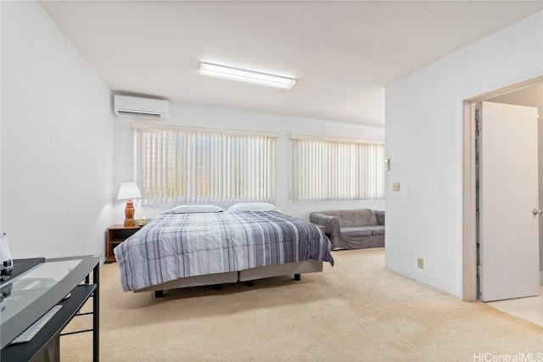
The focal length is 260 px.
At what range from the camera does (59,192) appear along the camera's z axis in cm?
235

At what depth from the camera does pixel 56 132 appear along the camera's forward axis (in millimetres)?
2277

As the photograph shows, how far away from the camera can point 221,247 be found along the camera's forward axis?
2.56 metres

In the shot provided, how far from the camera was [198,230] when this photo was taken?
2627mm

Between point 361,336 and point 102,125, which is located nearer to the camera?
point 361,336

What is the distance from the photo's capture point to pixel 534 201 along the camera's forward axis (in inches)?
107

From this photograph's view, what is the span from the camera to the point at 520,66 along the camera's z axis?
213 cm

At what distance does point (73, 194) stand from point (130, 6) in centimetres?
189

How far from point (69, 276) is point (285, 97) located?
3.48 metres

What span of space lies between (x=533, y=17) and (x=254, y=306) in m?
3.38

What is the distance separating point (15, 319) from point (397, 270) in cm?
359

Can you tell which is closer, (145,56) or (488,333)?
(488,333)

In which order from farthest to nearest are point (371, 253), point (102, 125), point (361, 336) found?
1. point (371, 253)
2. point (102, 125)
3. point (361, 336)

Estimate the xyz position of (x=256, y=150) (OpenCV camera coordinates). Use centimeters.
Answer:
(-28, -58, 485)

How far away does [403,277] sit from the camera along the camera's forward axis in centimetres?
318

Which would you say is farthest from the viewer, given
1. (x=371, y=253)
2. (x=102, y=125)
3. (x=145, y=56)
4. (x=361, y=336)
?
(x=371, y=253)

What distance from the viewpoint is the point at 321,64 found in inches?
115

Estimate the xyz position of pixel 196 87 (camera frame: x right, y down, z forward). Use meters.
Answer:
(-1.07, -1.33, 3.65)

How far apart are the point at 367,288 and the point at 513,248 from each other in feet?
4.99

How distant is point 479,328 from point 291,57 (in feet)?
9.77

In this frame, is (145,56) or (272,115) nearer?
(145,56)

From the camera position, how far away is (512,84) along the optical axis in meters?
2.19

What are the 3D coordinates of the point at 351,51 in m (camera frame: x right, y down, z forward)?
(0.82, -1.33, 2.63)
